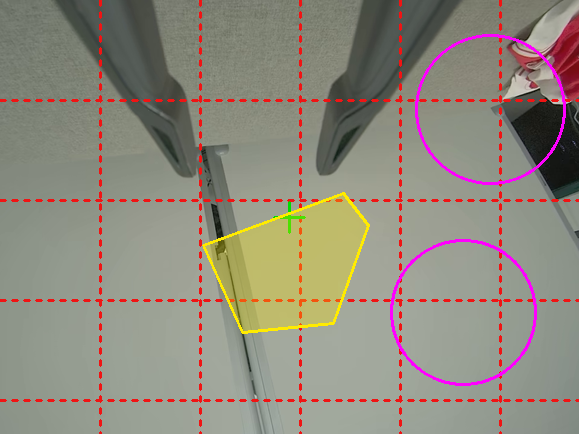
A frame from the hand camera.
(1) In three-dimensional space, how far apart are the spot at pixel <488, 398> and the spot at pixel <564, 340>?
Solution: 0.289 metres
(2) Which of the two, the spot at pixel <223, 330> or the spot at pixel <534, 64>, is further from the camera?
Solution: the spot at pixel <223, 330>
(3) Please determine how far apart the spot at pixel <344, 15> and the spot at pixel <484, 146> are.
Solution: 0.893 metres
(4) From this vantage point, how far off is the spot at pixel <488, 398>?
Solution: 0.730 metres
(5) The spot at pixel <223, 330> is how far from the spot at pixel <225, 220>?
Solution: 0.239 metres
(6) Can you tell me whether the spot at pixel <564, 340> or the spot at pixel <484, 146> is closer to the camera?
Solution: the spot at pixel <564, 340>
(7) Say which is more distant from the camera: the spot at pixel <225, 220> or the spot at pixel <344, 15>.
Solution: the spot at pixel <225, 220>
